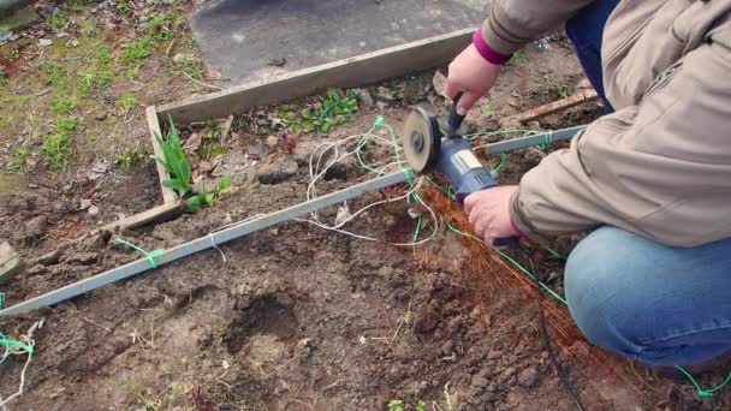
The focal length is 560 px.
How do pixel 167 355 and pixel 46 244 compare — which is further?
pixel 46 244

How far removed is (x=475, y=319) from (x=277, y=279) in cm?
75

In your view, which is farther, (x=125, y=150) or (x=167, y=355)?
(x=125, y=150)

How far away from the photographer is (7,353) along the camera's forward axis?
1.90 m

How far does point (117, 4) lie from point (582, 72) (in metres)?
2.70

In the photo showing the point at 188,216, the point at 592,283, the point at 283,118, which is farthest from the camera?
the point at 283,118

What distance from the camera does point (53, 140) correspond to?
8.73 ft

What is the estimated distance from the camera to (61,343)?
6.36 ft

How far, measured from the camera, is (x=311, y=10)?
3.30 meters

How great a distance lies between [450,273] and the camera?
2152 mm

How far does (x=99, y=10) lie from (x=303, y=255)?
2.17 metres

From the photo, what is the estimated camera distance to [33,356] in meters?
1.92

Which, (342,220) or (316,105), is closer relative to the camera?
(342,220)

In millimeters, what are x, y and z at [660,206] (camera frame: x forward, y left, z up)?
(1286, -673, -1)

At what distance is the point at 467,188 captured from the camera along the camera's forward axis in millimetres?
1976

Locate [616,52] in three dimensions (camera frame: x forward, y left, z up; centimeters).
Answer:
(160, -71, 44)

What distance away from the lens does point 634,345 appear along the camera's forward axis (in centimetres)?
154

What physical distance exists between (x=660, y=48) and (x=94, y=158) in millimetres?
2358

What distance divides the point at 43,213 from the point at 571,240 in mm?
2206

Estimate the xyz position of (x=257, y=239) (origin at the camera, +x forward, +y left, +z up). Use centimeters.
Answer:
(223, 42, -14)

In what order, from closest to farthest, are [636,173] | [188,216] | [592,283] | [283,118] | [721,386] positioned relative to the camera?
[636,173] < [592,283] < [721,386] < [188,216] < [283,118]

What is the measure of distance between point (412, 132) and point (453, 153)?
20cm

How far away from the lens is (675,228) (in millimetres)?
1314
